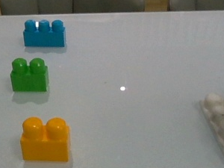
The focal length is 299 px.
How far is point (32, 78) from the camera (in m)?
0.536
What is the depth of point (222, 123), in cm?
45.0
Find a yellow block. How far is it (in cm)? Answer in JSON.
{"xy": [45, 139], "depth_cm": 39.3}
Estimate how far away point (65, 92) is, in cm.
55.2
